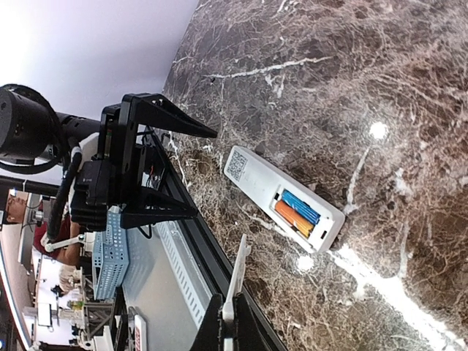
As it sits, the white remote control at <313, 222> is 21 mm tall.
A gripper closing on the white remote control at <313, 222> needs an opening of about 37 mm.
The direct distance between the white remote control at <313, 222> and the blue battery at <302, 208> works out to 15 mm.
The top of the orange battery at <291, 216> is 19 mm above the table.
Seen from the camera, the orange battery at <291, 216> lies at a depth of 192 mm.
